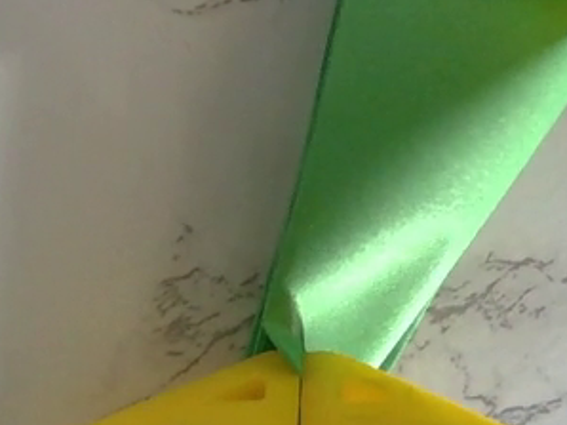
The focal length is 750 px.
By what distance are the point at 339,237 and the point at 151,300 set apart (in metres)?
0.024

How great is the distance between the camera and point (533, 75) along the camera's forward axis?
101 millimetres

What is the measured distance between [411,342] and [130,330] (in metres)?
0.042

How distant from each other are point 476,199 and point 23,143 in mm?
61

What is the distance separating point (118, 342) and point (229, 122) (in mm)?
28

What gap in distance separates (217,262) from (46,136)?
2.5 centimetres

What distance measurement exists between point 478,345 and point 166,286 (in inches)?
2.05

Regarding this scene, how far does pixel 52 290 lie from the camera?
7.9cm

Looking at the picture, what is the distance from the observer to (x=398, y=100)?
0.094 metres

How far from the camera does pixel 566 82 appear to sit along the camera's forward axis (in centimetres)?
10.7

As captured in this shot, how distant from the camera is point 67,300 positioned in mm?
80

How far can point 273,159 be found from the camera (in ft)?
0.298

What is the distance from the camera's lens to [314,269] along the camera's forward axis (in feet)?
0.303

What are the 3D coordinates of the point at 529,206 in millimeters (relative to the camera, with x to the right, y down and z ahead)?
(38, -1, 115)

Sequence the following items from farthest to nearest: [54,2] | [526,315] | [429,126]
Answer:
1. [526,315]
2. [429,126]
3. [54,2]

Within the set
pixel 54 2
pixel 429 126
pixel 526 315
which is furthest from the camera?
pixel 526 315

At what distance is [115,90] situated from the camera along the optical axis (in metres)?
0.080

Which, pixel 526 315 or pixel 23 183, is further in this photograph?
pixel 526 315

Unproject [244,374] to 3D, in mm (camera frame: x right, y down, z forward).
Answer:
(-4, 18, 84)

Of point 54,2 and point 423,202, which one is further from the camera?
point 423,202

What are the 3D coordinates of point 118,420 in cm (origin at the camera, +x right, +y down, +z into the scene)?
(-1.6, 2.0, 7.4)

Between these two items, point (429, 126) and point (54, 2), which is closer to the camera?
point (54, 2)

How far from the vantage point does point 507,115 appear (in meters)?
0.101
